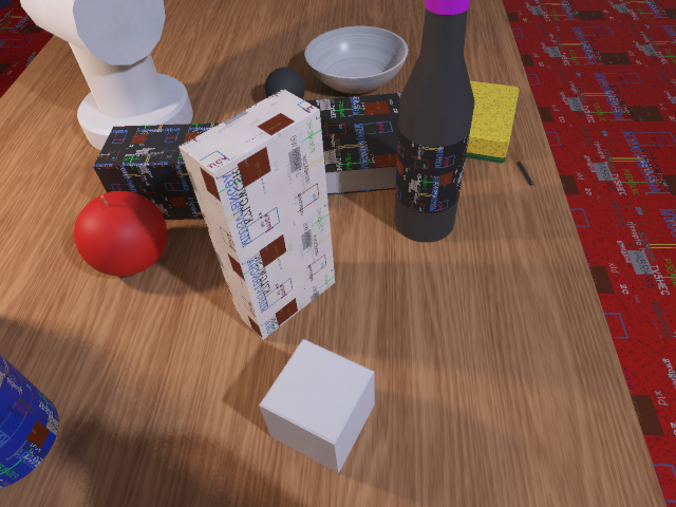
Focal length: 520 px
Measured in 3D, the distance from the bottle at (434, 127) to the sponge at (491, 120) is 20.1 cm.
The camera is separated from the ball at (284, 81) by 62.5 cm.
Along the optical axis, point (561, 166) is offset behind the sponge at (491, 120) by 94.9 cm.
